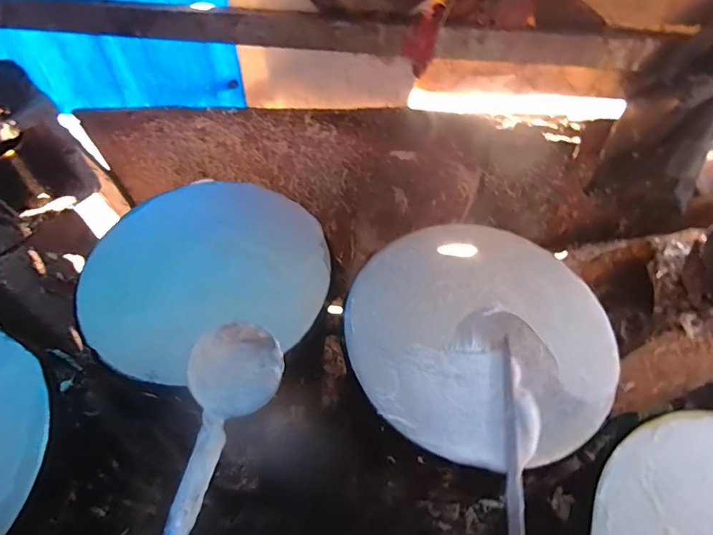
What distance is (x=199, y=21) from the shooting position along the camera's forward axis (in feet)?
2.323

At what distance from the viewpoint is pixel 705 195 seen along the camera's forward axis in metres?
0.879

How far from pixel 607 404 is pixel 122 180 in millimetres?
1086

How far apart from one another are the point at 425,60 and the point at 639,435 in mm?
603

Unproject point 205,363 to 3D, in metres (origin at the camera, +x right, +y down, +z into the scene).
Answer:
(-0.162, 0.103, 0.487)

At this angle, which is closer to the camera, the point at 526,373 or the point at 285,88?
the point at 526,373

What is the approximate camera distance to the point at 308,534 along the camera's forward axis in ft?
4.079

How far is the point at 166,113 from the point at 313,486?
103.7 cm

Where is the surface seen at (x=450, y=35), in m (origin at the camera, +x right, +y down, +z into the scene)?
(0.142, -0.348, 0.690)

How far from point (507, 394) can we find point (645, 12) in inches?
22.90

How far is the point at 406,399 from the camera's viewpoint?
598mm

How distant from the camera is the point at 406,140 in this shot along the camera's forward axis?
91.5cm

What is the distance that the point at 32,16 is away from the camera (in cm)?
72.6

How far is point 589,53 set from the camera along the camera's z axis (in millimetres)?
698

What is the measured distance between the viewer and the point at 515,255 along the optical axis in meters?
0.729

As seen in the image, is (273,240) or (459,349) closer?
(459,349)

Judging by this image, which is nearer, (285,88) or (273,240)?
(273,240)

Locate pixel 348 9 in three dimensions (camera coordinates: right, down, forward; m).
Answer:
(-0.012, -0.392, 0.693)

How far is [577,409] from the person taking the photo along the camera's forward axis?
0.591 meters

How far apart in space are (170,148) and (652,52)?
35.64 inches

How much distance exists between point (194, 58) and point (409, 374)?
0.667 m

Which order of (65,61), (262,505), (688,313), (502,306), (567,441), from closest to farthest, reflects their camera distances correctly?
1. (567,441)
2. (502,306)
3. (688,313)
4. (65,61)
5. (262,505)

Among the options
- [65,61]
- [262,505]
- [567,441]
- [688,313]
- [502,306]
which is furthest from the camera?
[262,505]
